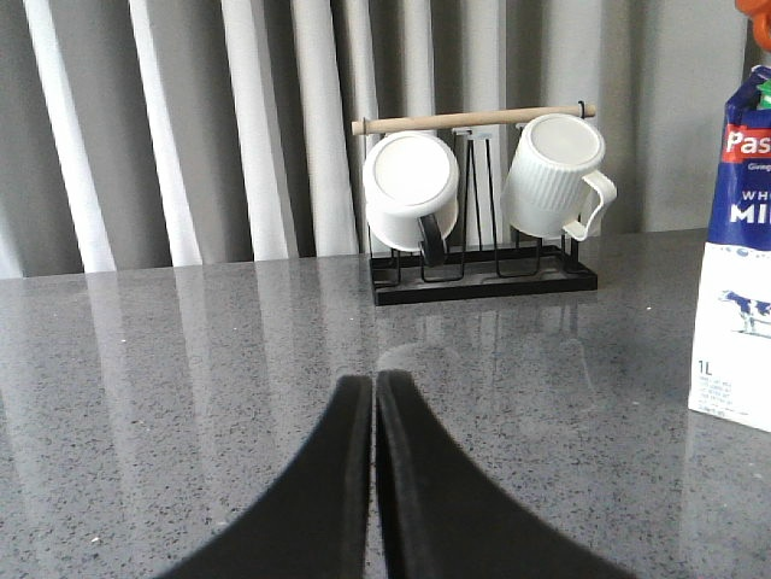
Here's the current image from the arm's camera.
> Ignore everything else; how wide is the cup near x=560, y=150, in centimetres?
Looks like 10 centimetres.
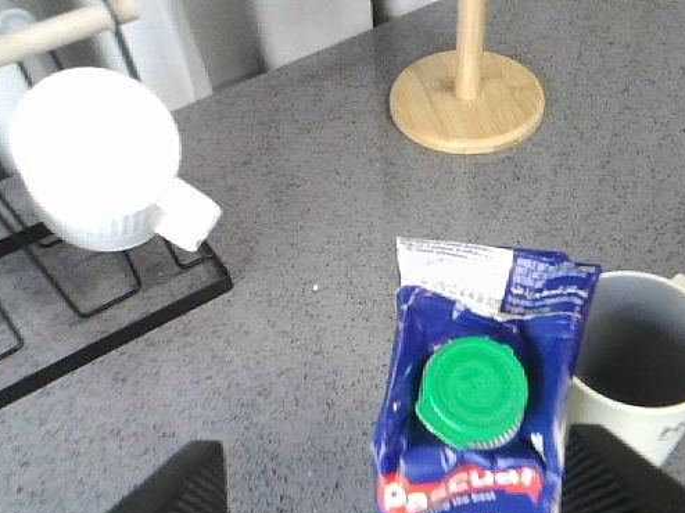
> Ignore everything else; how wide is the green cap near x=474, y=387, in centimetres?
Looks like 3 centimetres.
